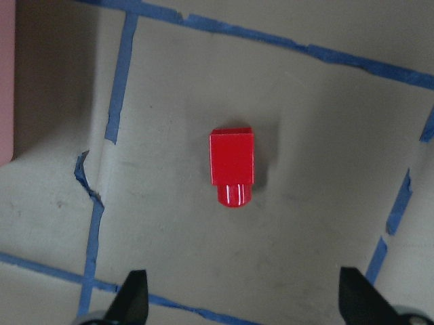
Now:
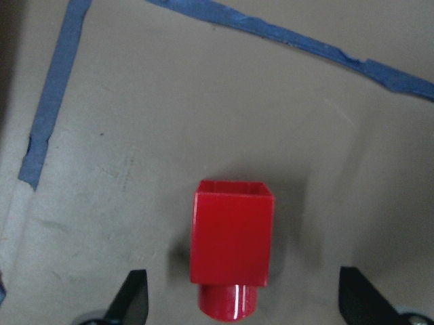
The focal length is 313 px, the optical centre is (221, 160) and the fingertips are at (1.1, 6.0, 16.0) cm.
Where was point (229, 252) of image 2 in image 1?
[231, 166]
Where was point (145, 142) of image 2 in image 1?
[177, 109]
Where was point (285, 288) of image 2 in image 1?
[270, 190]
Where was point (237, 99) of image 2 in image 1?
[230, 78]
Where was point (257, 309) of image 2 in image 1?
[252, 200]
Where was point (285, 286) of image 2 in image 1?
[271, 189]
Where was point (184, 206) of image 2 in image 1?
[204, 145]
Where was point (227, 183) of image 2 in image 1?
[229, 129]
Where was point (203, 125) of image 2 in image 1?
[211, 96]
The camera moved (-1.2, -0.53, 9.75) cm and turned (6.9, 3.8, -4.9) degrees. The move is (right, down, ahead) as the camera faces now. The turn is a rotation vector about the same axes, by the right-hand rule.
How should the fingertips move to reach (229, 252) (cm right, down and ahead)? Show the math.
Match in image 1: (231, 166)
Lens distortion: small
With the camera's turn undone = (231, 166) rotated by (-6.9, -3.8, 4.9) degrees = (208, 204)
Shift in y = 204 - 252 = -48 px
Pixels from centre = 204 - 160 = 44 px
Depth = (focal length × move down - pixels from centre × move ahead) / shift = (313 × (-0.53) - 44 × 9.75) / (-48) = (-165.89 - 429) / (-48) = -594.89 / (-48) = 12.4 cm
Right of the camera = (x - centre x) × depth / focal length = (229 - 221) × 12.4 / 313 = 0.3 cm
Down from the camera = (y - centre y) × depth / focal length = (252 - 160) × 12.4 / 313 = 3.6 cm
Offset = (right, down, depth) - fingertips = (0.3, 3.6, 12.4) - (1.1, 6.0, 16.0) = (-0.8, -2.4, -3.6) cm
Between the fingers? no
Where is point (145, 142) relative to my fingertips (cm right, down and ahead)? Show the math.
Match in image 1: (177, 109)
Lens distortion: small, but the shift is too small to rely on once the turn is undone
Depth ≈ 14.9 cm
Right of the camera = (x - centre x) × depth / focal length = (145 - 221) × 14.9 / 313 = -3.6 cm
Down from the camera = (y - centre y) × depth / focal length = (142 - 160) × 14.9 / 313 = -0.9 cm
Offset = (right, down, depth) - fingertips = (-3.6, -0.9, 14.9) - (1.1, 6.0, 16.0) = (-4.7, -6.9, -1.1) cm
Between the fingers? no
